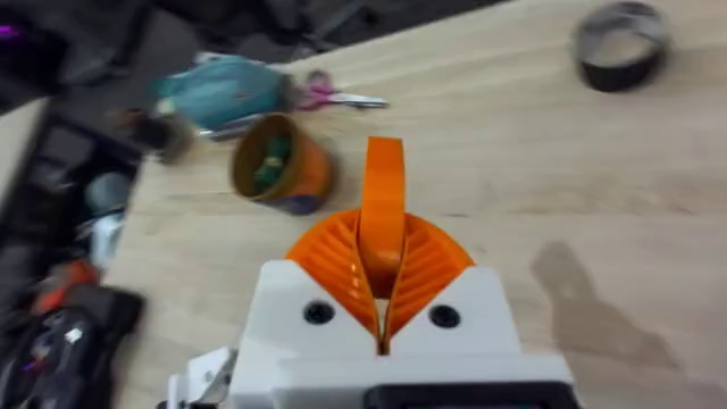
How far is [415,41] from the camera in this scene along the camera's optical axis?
25.85 inches

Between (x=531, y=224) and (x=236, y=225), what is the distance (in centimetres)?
48.2

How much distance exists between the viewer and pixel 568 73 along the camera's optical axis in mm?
503

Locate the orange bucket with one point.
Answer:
(278,170)

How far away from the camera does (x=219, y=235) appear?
73.0 centimetres

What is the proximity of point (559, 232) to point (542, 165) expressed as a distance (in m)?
0.083

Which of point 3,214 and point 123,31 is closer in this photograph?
point 3,214

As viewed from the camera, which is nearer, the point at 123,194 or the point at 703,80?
the point at 703,80

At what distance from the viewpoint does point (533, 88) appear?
52.1 cm

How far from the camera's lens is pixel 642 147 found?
431 millimetres

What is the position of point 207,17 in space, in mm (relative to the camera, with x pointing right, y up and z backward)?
(-581, 655, -1499)

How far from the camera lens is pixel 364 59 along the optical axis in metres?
0.703

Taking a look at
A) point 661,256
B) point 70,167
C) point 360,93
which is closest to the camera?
point 661,256

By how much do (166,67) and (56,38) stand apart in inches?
72.29

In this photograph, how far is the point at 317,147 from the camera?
61.4cm

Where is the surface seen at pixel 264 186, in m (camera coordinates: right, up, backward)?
(-0.157, 0.018, -0.629)

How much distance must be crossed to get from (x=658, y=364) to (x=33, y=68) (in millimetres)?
5123

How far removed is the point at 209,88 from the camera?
725 millimetres
